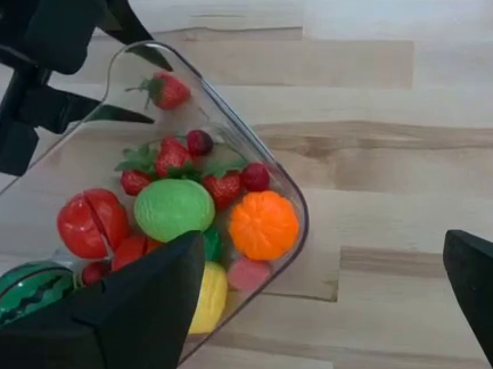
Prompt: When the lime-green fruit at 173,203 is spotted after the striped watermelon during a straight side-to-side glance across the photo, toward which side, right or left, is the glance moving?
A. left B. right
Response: B. right

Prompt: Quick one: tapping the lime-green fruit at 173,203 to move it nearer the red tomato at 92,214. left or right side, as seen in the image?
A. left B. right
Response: B. right

